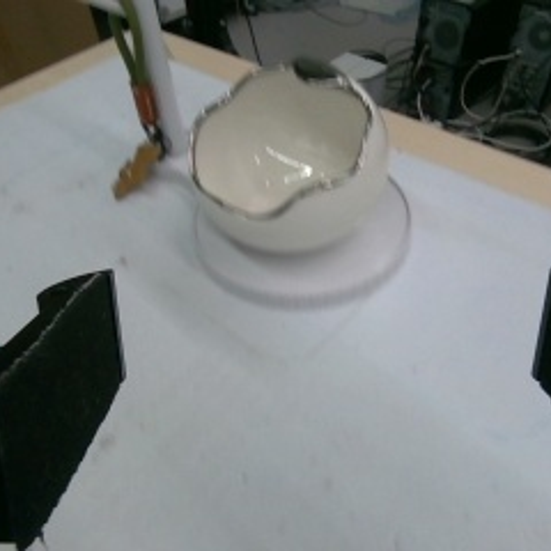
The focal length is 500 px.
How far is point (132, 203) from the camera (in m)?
0.427
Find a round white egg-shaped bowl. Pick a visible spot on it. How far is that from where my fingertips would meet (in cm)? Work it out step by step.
Where the fingertips would meet: pixel (314, 304), depth ≈ 11.2 cm
Round white egg-shaped bowl: pixel (290, 145), depth ≈ 36.5 cm
Forward = object depth − fingertip depth = 36.5 − 11.2 = 25.3 cm
Right of the fingertips ≈ 0.3 cm
Down from the fingertips ≈ -10.1 cm
Straight-line distance = √(forward² + right² + down²) = √(25.3² + 0.3² + (-10.1)²) = 27.2 cm
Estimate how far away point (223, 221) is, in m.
0.321
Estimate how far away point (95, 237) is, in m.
0.400
